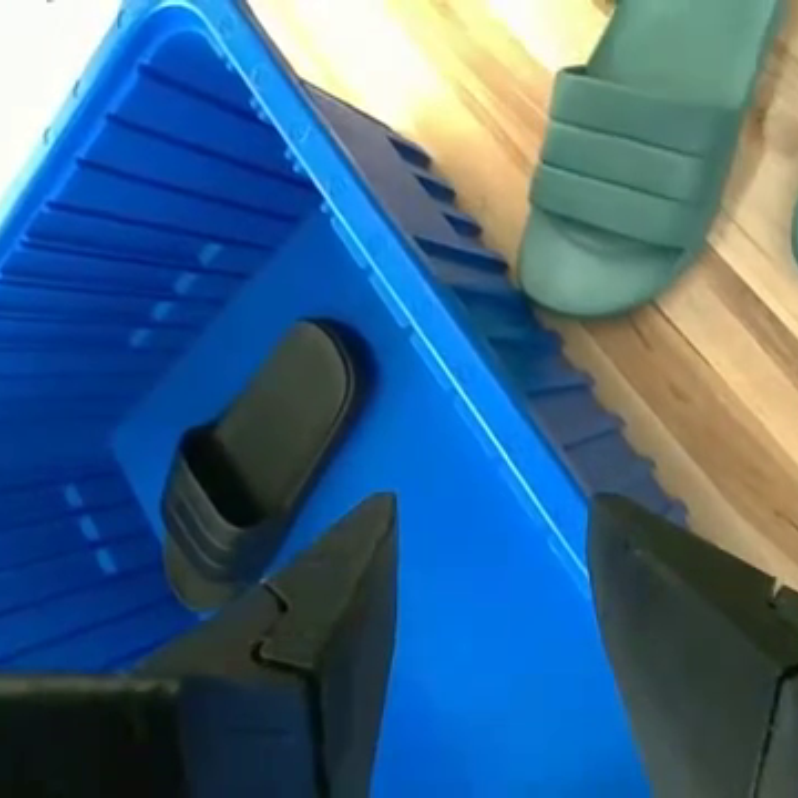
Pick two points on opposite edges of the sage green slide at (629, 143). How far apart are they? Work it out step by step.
Actual span ≈ 9.6 cm
Edge pixels: (553, 118), (725, 175)
Span in the image = √((725 - 553)² + (175 - 118)²) = 181 px
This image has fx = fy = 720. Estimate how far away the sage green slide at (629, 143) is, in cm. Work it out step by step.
Depth = focal length × actual span / span in the image = 720 × 9.6 / 181 = 38.2 cm
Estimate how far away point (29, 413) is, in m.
0.541
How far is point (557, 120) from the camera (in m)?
0.386
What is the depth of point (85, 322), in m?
0.488
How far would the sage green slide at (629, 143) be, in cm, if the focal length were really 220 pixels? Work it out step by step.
Depth = focal length × actual span / span in the image = 220 × 9.6 / 181 = 11.7 cm
